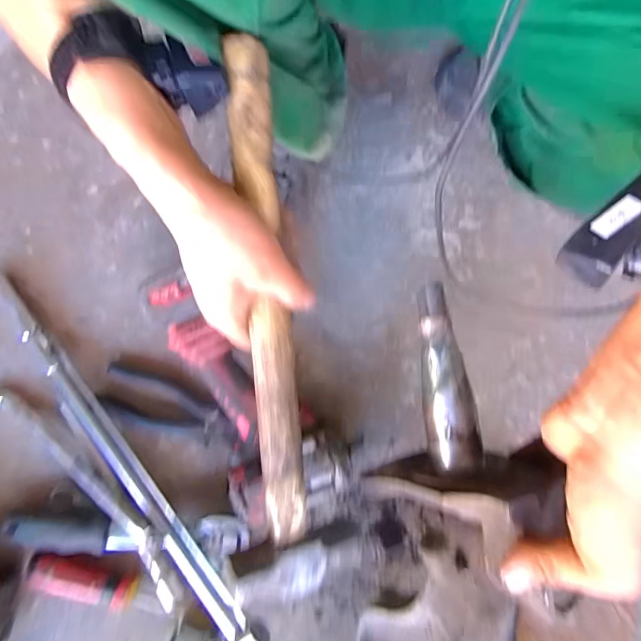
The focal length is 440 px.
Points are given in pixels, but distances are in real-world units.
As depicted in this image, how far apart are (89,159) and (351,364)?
0.402m

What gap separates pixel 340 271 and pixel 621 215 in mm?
312

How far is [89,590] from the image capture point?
41.5 cm

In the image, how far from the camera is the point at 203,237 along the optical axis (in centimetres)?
27.4

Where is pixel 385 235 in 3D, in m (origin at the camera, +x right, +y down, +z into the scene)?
(0.078, -0.103, 0.526)

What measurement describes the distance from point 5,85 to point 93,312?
33.0 cm

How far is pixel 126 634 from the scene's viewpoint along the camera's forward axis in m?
0.436

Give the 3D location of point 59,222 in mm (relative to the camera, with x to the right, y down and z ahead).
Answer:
(-308, -116, 515)

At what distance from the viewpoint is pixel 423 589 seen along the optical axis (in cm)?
33.4

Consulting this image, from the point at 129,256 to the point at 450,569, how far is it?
17.80 inches

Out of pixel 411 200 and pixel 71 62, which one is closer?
pixel 71 62

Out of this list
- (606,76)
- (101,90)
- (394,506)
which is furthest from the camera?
(394,506)

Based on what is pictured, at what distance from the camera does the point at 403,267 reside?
0.519m

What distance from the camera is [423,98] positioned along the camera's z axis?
558 mm

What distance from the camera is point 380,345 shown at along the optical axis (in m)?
0.502

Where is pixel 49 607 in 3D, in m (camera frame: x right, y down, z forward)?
(-0.271, 0.287, 0.436)

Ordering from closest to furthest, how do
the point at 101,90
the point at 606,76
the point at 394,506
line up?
the point at 101,90, the point at 606,76, the point at 394,506

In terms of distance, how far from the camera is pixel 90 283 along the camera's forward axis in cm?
50.0

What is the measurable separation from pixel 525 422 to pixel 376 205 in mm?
304

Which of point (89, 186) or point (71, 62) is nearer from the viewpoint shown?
point (71, 62)

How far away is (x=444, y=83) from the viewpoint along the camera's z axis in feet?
1.758

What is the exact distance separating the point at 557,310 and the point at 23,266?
0.619 metres

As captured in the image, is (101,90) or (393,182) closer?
(101,90)
